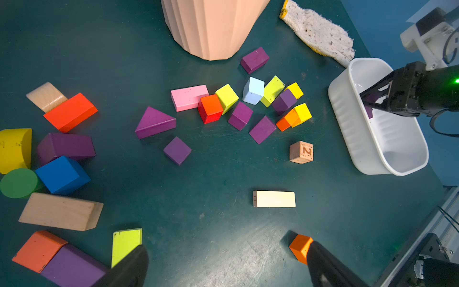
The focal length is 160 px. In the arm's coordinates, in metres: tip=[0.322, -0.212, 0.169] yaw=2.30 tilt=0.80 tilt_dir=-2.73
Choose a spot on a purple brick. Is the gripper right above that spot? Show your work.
Purple brick: pixel (257, 58)
Going straight down, the gripper lands at: (193, 222)
Gap right in the picture: about 0.106 m
Gap up in the picture: about 0.288 m
Picture right, in the arm's axes = (cos(yaw), sin(yaw)) = (cos(2.30), sin(2.30)) = (-0.666, 0.746)
Picture up, in the arm's axes = (-sin(yaw), cos(yaw)) = (-0.746, -0.666)
Move = gap right * picture right + gap up * picture up = 0.106 * (-0.666, 0.746) + 0.288 * (-0.746, -0.666) = (-0.285, -0.113) m
Target = tip + move = (0.322, -0.212) + (-0.285, -0.113) = (0.037, -0.325) m
Distance to move = sqrt((-0.285)^2 + (-0.113)^2) = 0.307 m
Lined up (within 0.02 m)? 0.307 >= 0.02, so no
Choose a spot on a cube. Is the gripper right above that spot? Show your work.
Cube: pixel (62, 175)
Going straight down, the gripper lands at: (193, 222)
Gap right in the picture: about -0.152 m
Gap up in the picture: about 0.052 m
Picture right, in the arm's axes = (cos(yaw), sin(yaw)) = (cos(2.30), sin(2.30)) = (-0.666, 0.746)
Picture up, in the arm's axes = (-sin(yaw), cos(yaw)) = (-0.746, -0.666)
Move = gap right * picture right + gap up * picture up = -0.152 * (-0.666, 0.746) + 0.052 * (-0.746, -0.666) = (0.062, -0.148) m
Target = tip + move = (0.322, -0.212) + (0.062, -0.148) = (0.384, -0.360) m
Distance to move = sqrt(0.062^2 + (-0.148)^2) = 0.160 m
Lined up (within 0.02 m)? 0.160 >= 0.02, so no
